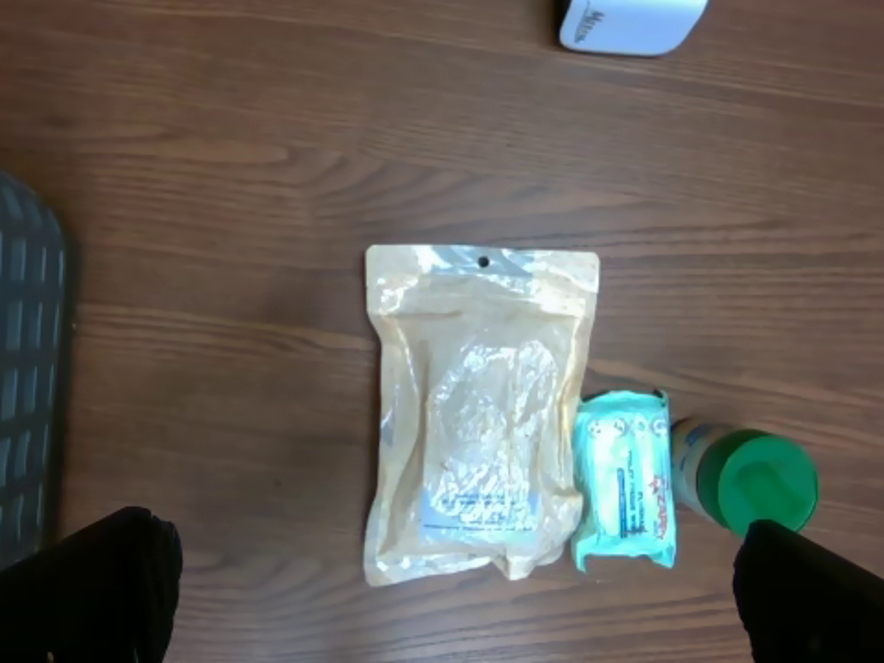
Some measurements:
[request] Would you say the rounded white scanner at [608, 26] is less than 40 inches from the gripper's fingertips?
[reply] Yes.
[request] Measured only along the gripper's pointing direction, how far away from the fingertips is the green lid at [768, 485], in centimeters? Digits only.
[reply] 21.3
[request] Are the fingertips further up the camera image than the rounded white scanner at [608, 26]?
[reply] No.
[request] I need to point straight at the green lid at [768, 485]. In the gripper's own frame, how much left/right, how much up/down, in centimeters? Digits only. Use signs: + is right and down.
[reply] [+19.4, +17.0]
